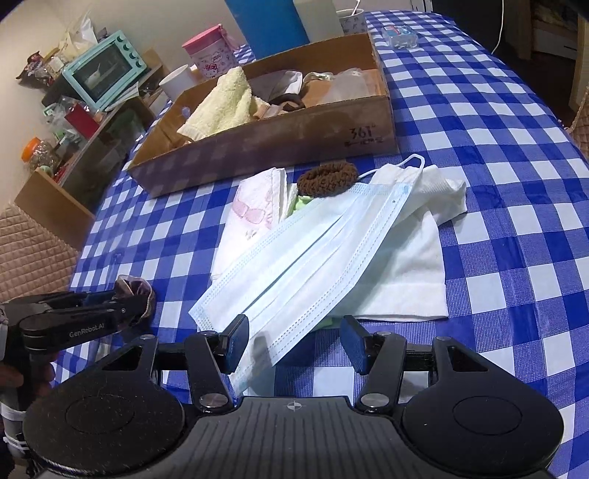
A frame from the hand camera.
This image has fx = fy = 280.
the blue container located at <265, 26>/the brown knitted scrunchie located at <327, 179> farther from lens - the blue container
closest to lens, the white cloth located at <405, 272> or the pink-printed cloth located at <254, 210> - the white cloth
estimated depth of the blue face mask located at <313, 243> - 20.5 cm
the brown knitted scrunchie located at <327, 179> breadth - 5.6 cm
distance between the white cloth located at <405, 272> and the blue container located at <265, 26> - 49.8 cm
